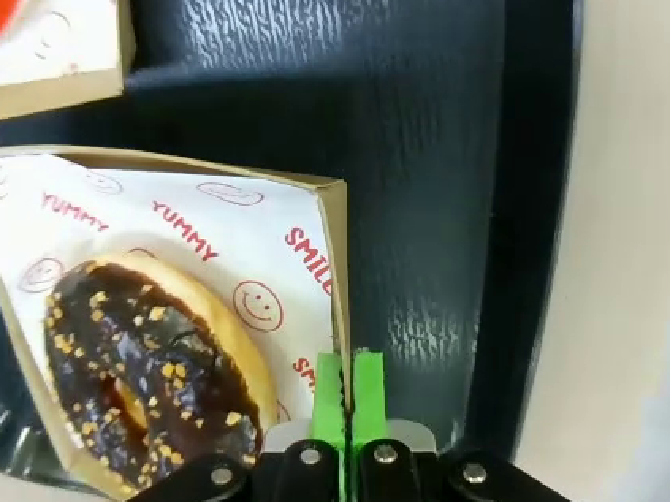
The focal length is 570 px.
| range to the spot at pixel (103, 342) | 6.3 in |
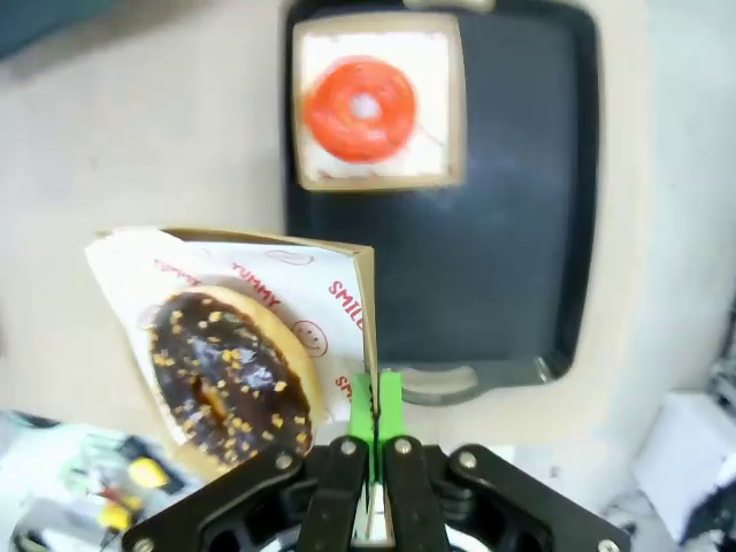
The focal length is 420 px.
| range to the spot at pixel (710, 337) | 56.0 in |
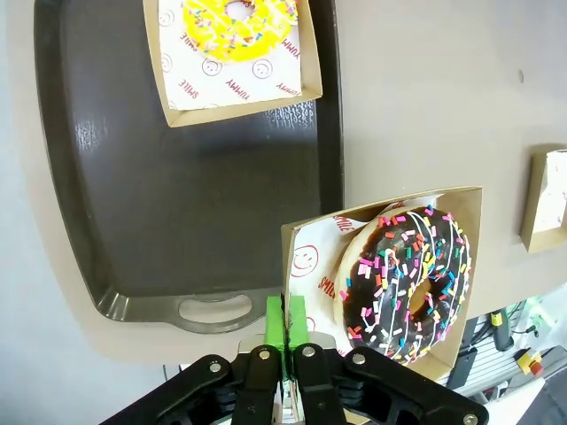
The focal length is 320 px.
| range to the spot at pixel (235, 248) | 13.1 in |
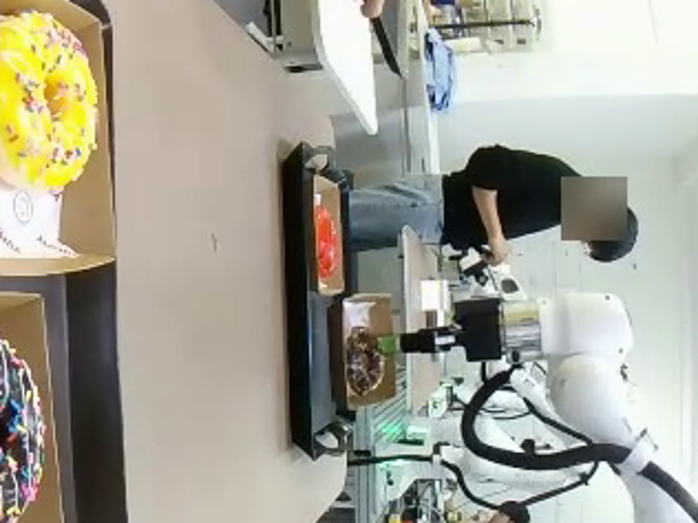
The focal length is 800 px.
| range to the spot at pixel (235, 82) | 31.5 in |
